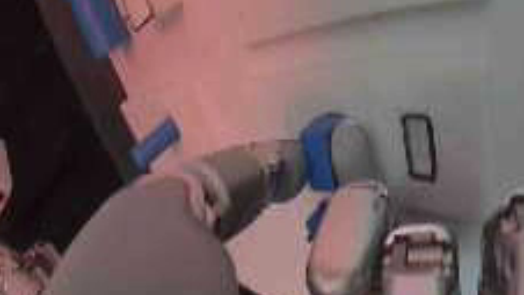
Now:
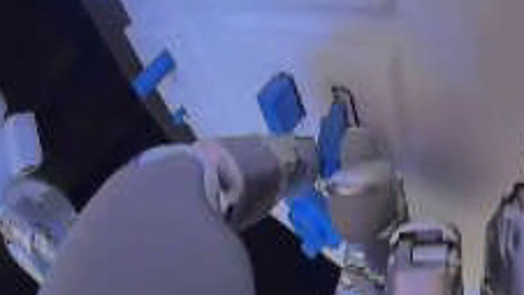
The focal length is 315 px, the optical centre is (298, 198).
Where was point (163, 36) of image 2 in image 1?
[168, 97]
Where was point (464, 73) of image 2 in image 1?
out of view
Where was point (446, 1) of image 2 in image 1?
out of view
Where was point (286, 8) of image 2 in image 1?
[340, 24]
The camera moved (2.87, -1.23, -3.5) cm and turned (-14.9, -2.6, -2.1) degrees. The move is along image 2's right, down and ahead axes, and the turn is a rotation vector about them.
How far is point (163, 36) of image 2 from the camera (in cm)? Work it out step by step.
Same point in image 1: (168, 97)
Lens distortion: too large to triangulate
Depth by eye ≈ 25.6 cm
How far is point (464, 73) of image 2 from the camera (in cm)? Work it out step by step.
Same point in image 1: out of view, so can't triangulate
Depth by eye ≈ 9.3 cm
